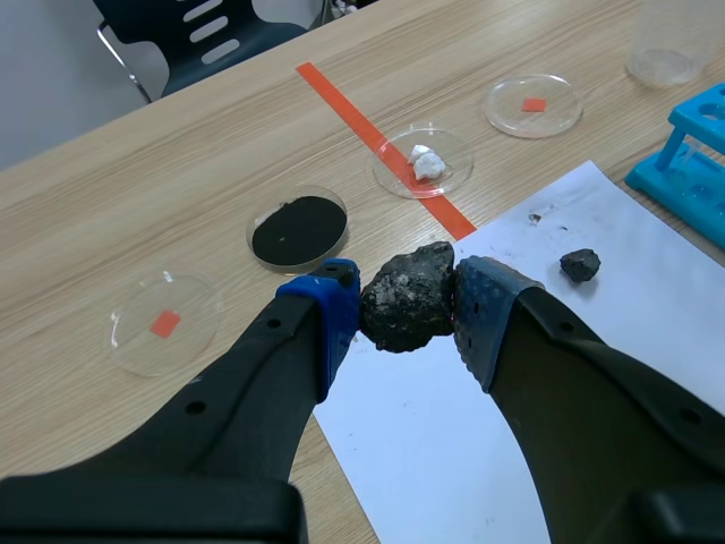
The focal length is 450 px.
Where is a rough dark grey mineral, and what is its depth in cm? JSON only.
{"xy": [406, 305], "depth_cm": 12.9}
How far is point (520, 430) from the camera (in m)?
0.11
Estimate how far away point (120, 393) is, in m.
0.33
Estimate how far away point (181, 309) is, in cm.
35.9
